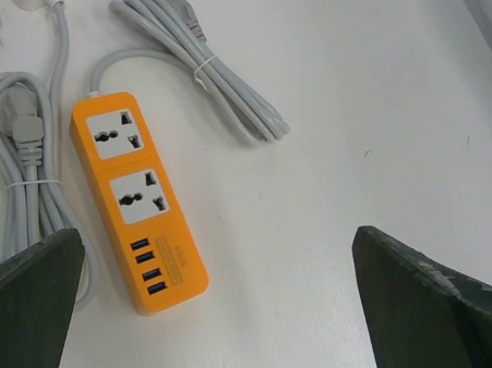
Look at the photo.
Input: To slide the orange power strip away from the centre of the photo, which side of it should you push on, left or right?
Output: right
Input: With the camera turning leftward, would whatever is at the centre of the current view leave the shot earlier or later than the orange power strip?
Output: earlier
